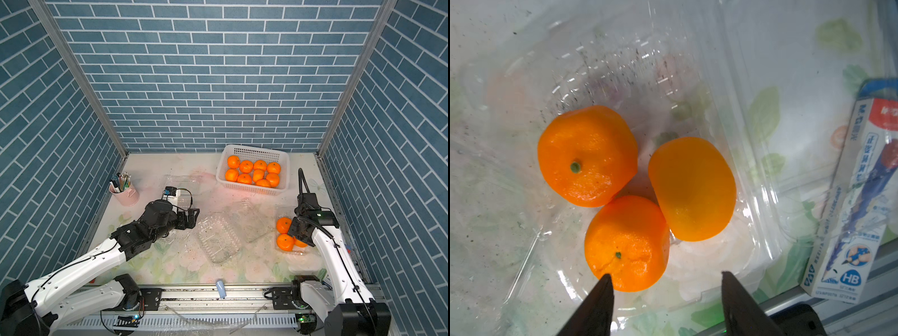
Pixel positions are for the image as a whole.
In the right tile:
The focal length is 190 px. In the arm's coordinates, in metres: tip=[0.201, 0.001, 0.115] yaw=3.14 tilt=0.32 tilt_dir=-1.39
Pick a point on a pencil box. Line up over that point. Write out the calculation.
Pencil box: at (865, 201)
Spot straight below the gripper: (667, 226)
Offset right in the picture ~ 0.179 m
Offset up in the picture ~ 0.012 m
Picture right, in the arm's axes = (cos(yaw), sin(yaw)) = (cos(3.14), sin(3.14)) = (-1.000, 0.002)
Picture up, in the arm's axes = (-sin(yaw), cos(yaw)) = (-0.002, -1.000)
Move = offset right * picture right + offset up * picture up = 0.179 * (-1.000, 0.002) + 0.012 * (-0.002, -1.000) = (-0.179, -0.012) m
Goal = tip + move = (0.201, 0.001) + (-0.179, -0.012) = (0.022, -0.011) m
Distance to move = sqrt((-0.179)**2 + (-0.012)**2) = 0.179 m
Lined up before the move (within 0.02 m)? 0.179 >= 0.02, so no
